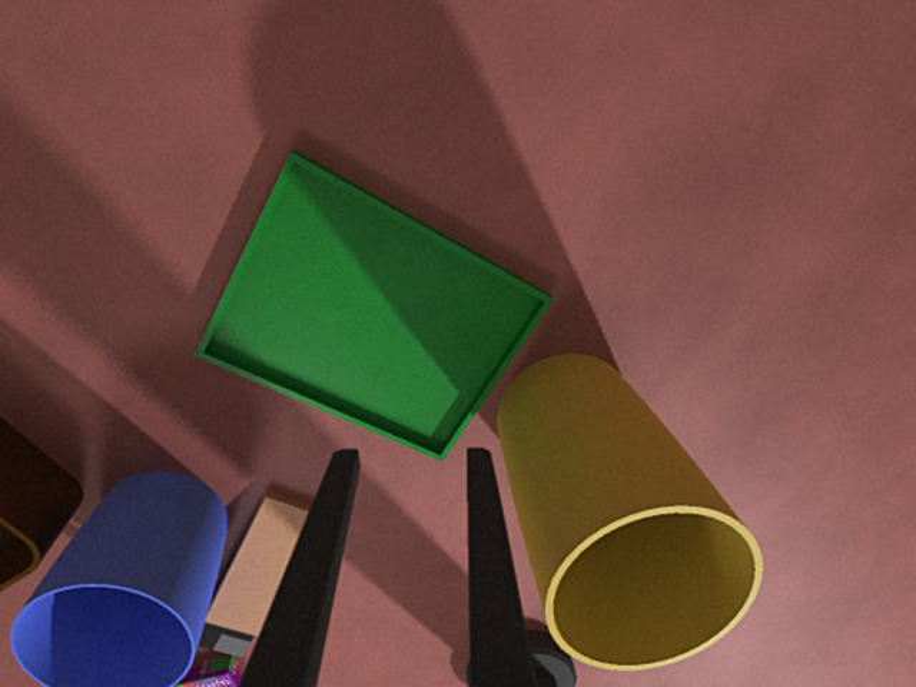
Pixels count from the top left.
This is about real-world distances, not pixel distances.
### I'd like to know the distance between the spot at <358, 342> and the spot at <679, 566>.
218 mm

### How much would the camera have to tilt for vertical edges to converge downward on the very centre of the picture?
26 degrees

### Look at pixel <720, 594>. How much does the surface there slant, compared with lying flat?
90 degrees

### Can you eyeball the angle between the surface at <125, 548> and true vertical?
2 degrees

